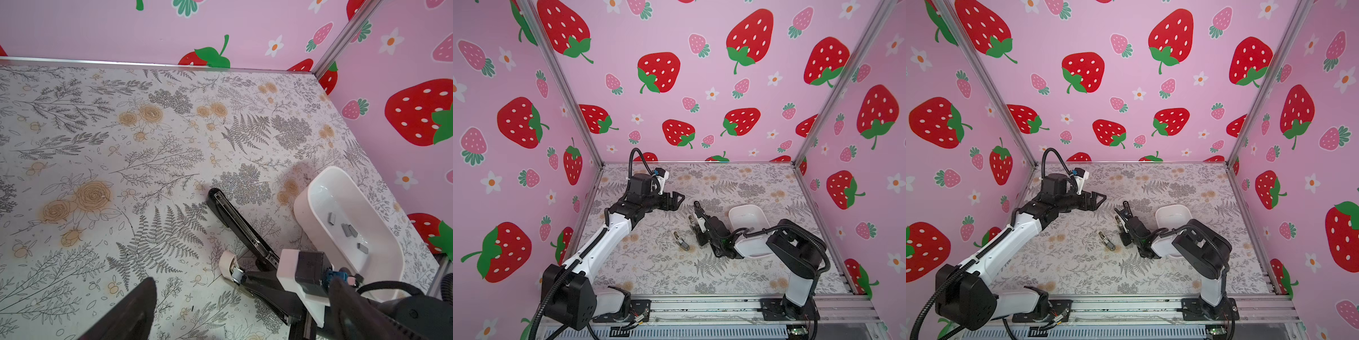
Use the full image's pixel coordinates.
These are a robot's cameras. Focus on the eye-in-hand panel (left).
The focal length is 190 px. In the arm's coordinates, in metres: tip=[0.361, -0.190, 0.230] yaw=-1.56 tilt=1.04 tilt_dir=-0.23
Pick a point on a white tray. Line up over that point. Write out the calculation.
White tray: pixel (303, 202)
Spot straight below the gripper: (184, 293)
Offset right in the picture ≈ 0.199 m
Offset up in the picture ≈ 0.142 m
Picture right, in the arm's axes = (cos(yaw), sin(yaw)) = (cos(-1.56), sin(-1.56)) = (0.011, -1.000)
Picture up, in the arm's axes = (-sin(yaw), cos(yaw)) = (1.000, 0.011)
Move = offset right × picture right + offset up × picture up = 0.199 × (0.011, -1.000) + 0.142 × (1.000, 0.011) = (0.144, -0.197) m
Target = tip + move = (0.361, -0.190) + (0.144, -0.197) = (0.505, -0.387) m
Distance to move = √(0.144² + (-0.197)²) = 0.244 m
Lined up before moving (within 0.02 m)? 0.244 ≥ 0.02, so no
